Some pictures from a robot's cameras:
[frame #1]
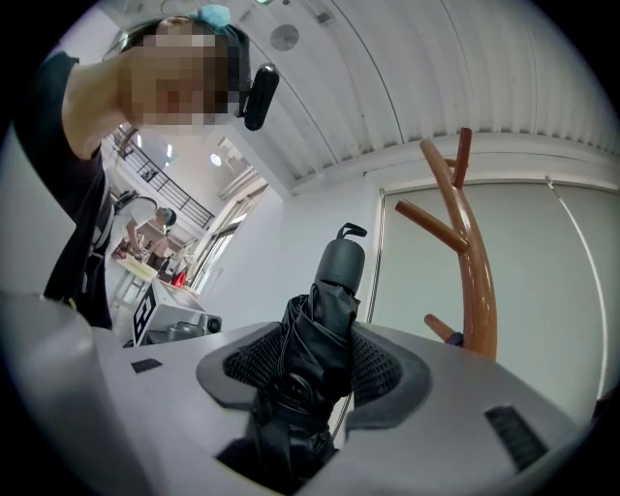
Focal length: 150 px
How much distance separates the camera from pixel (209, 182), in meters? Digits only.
5.25
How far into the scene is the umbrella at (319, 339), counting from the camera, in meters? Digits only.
0.09
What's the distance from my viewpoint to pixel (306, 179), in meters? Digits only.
1.76
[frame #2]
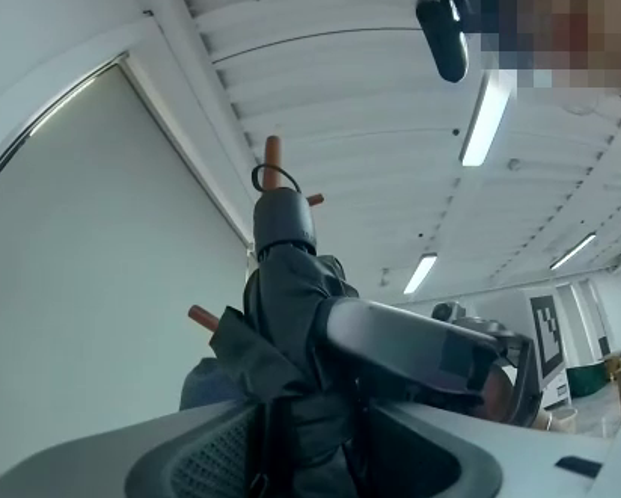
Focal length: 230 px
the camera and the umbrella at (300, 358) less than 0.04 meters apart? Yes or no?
No.
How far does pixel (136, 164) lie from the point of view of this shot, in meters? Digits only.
0.94
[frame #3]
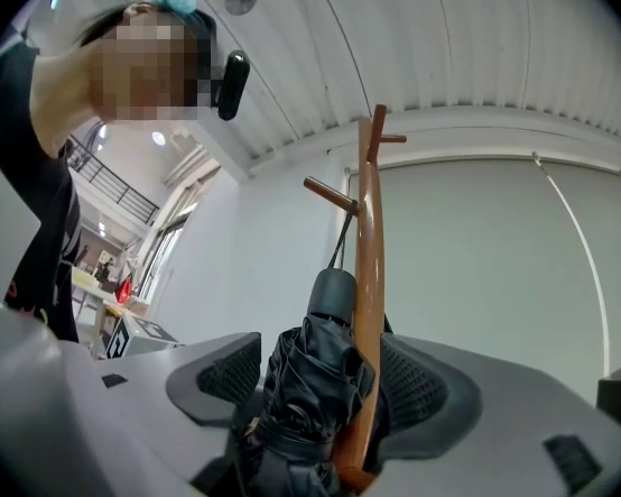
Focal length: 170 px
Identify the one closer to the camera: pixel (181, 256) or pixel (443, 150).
pixel (443, 150)
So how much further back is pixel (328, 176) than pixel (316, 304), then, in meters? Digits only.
1.14
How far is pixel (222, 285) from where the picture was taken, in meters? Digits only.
1.24
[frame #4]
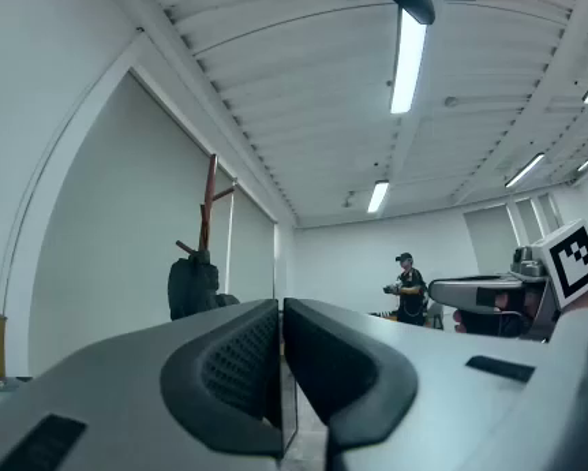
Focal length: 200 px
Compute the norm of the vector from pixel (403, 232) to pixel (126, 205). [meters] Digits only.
4.86
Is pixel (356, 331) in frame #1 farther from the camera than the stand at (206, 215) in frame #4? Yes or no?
No.
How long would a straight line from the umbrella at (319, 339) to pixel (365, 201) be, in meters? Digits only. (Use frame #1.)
1.23
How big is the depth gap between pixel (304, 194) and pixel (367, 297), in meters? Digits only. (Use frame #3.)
1.16
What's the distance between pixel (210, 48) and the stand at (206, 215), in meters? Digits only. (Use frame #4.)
1.52
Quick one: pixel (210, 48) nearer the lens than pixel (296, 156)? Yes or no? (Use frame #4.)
Yes.
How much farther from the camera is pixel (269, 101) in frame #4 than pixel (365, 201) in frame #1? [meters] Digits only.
0.62
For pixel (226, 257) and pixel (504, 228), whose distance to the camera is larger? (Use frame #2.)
pixel (504, 228)
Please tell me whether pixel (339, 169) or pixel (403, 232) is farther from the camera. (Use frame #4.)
pixel (403, 232)
